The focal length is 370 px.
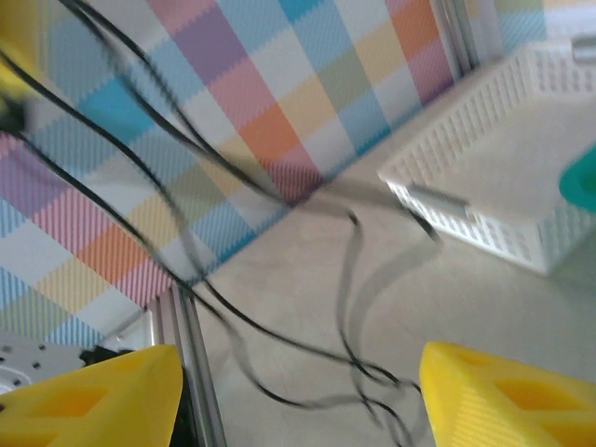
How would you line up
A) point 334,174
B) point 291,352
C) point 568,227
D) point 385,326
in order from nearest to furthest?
point 568,227 → point 385,326 → point 291,352 → point 334,174

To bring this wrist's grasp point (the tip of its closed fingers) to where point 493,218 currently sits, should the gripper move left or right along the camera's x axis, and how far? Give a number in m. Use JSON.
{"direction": "right", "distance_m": 0.174}

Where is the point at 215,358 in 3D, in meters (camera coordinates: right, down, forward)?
(-0.106, 0.182, 0.498)

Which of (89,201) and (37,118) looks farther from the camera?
(89,201)

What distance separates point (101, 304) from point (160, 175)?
266 mm

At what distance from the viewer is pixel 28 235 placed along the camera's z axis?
0.574 m

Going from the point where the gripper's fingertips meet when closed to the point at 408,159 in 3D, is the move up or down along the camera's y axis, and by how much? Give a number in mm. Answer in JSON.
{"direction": "up", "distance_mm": 119}

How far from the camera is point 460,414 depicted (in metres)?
0.072

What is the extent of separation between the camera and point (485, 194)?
449mm

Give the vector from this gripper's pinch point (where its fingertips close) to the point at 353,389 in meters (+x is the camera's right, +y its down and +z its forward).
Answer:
(0.058, 0.129, 0.269)

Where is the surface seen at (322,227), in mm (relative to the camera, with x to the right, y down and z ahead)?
(46, 5, 585)

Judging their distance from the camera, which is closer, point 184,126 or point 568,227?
point 568,227

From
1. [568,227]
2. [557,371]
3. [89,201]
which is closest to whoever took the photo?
[557,371]

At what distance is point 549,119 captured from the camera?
48.3cm

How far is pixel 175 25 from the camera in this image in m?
0.540

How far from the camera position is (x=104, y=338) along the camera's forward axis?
69.0cm

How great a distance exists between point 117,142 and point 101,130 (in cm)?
2.8

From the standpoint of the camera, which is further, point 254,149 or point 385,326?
point 254,149

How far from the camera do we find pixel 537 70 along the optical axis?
1.643ft

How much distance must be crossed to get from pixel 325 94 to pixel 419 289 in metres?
0.416

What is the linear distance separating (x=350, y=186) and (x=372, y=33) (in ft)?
0.944

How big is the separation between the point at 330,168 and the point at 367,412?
1.596 ft

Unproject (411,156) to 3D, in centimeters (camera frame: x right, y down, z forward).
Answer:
(15.2, -8.8, 47.1)

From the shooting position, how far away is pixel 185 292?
67.1cm

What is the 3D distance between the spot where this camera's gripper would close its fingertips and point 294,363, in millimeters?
354

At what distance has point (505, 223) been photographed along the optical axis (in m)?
0.320

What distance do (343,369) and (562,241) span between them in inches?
9.49
